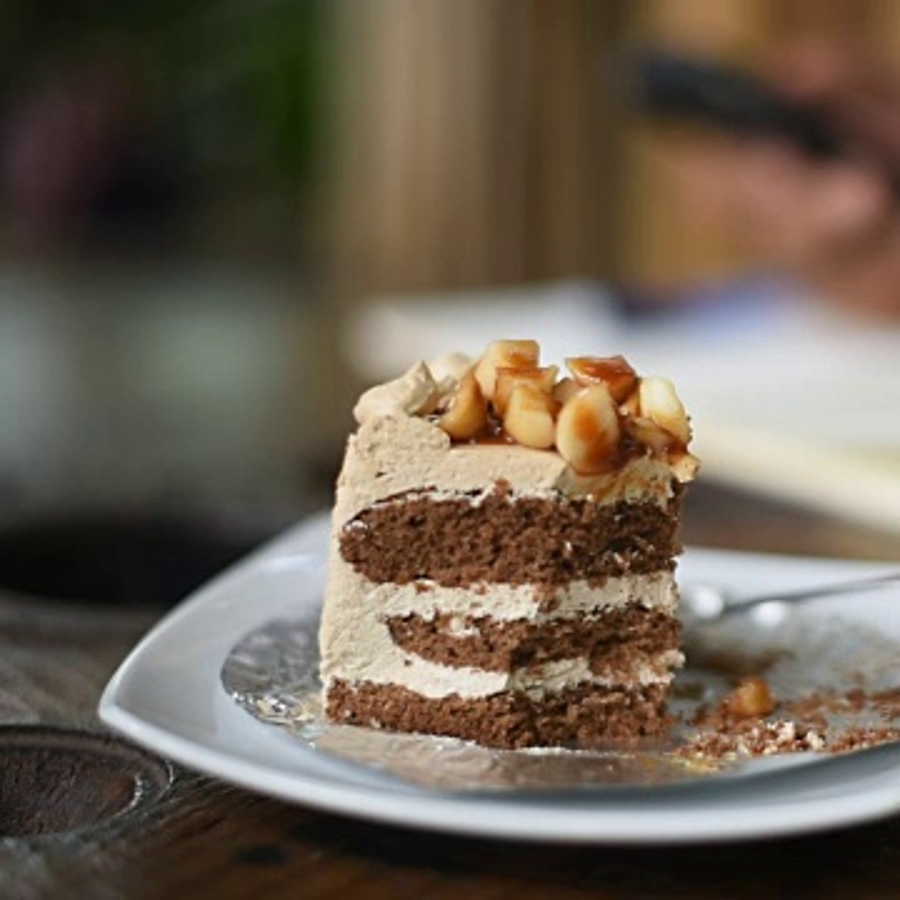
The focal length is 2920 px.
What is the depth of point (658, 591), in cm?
61.1
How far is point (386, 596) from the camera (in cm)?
59.5
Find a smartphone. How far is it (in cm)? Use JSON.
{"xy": [726, 101], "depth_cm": 104.5}
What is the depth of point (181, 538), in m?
0.765
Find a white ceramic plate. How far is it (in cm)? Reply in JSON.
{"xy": [738, 808], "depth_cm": 52.4}
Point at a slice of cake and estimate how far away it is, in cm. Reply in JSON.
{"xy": [511, 551], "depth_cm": 58.8}
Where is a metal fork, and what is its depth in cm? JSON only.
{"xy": [741, 603], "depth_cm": 66.7}
